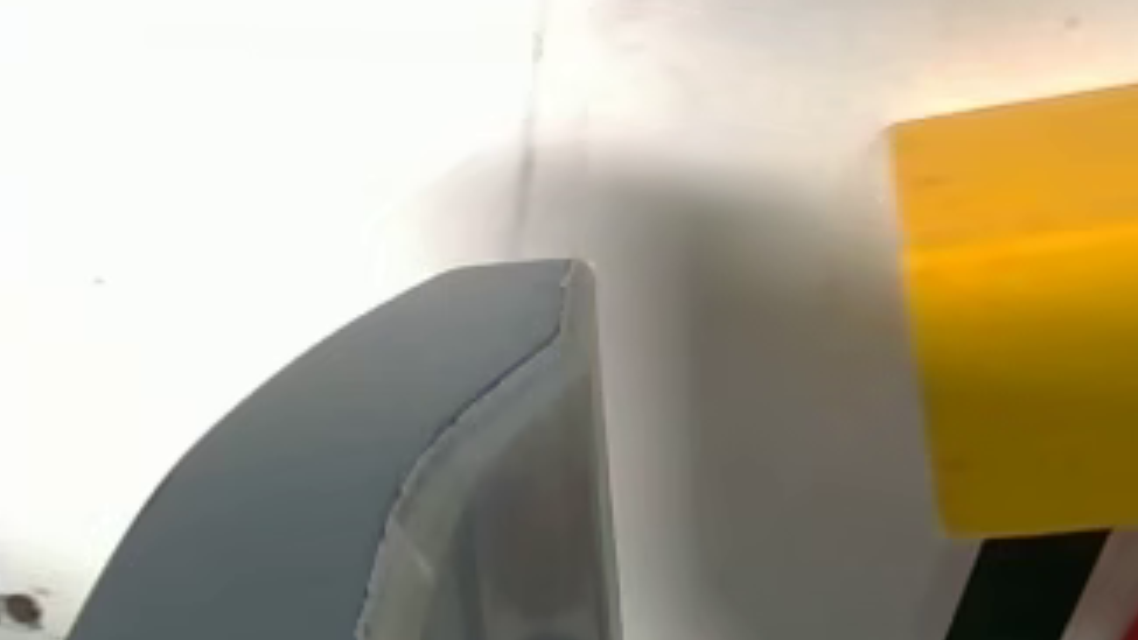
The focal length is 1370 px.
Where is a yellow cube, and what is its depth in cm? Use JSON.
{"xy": [1097, 243], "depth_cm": 14.7}
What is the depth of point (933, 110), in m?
0.181
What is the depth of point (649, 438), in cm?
21.5
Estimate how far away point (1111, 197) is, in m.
0.153
